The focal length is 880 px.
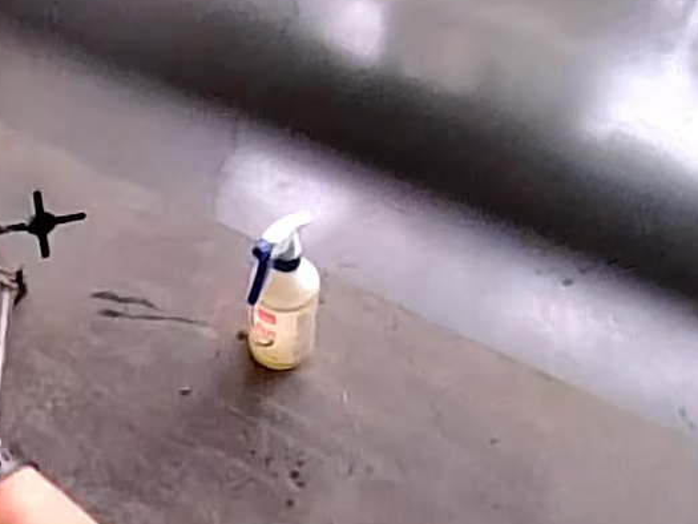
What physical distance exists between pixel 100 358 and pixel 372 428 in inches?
12.35

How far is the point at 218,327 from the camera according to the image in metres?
1.001

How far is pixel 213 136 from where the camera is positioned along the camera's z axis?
2.325m

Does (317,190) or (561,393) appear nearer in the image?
(561,393)

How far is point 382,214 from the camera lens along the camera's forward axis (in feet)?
6.577

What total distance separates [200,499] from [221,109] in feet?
5.213

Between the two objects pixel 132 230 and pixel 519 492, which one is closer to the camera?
pixel 519 492

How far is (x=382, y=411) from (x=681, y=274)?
3.795ft

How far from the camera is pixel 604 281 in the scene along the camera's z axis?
1848 millimetres

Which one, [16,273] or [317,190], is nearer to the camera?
[16,273]

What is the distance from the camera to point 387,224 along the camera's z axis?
78.01 inches

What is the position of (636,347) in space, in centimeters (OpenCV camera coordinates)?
(55.6, 16.7, 175.2)

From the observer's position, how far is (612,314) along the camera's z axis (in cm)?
179.7

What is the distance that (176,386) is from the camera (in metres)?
0.947

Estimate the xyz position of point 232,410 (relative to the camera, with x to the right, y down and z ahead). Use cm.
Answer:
(-12.5, 15.9, 93.2)

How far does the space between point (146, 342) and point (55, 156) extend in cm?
36.2

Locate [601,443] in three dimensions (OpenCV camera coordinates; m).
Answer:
(0.264, 0.191, 0.939)

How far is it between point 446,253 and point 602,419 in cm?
99.8

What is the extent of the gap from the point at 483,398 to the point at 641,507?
19.0cm

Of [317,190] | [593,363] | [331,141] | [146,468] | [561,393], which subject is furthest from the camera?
[331,141]

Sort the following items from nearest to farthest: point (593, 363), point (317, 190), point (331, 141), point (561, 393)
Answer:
point (561, 393), point (593, 363), point (317, 190), point (331, 141)

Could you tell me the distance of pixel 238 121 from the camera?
2290mm

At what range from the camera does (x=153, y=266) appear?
1040 mm
